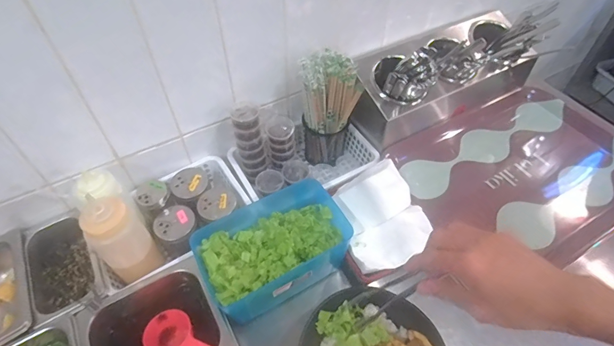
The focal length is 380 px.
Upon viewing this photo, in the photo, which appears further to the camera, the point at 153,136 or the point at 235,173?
the point at 235,173

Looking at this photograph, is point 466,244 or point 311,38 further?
point 311,38

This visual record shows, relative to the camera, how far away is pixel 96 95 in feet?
1.689

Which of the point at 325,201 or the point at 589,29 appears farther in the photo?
the point at 589,29

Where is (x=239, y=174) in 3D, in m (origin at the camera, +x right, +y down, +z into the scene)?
(-0.121, 0.002, 0.681)

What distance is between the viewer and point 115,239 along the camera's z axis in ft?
1.632

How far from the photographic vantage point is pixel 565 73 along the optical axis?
125.3cm

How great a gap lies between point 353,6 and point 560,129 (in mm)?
477

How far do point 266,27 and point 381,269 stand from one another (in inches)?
15.94

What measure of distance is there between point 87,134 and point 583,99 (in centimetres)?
155.8

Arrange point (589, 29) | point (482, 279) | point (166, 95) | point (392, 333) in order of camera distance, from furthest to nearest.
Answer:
point (589, 29)
point (166, 95)
point (392, 333)
point (482, 279)

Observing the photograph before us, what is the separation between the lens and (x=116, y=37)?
479 mm

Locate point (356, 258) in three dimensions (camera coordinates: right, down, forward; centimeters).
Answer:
(7.6, 13.1, 58.7)

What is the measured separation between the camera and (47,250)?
2.046ft

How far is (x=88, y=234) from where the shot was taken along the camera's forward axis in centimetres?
48.3

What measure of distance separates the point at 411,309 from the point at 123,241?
1.284 feet

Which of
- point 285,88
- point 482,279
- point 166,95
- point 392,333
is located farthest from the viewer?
point 285,88

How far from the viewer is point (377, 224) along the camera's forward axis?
1.941 ft

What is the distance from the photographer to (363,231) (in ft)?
1.963

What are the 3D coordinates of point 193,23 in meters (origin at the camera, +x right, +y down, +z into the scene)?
(-0.156, -0.204, 0.516)

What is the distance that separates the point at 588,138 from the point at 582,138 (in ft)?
0.037

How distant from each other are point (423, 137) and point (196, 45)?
1.853 ft

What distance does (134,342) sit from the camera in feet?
1.763
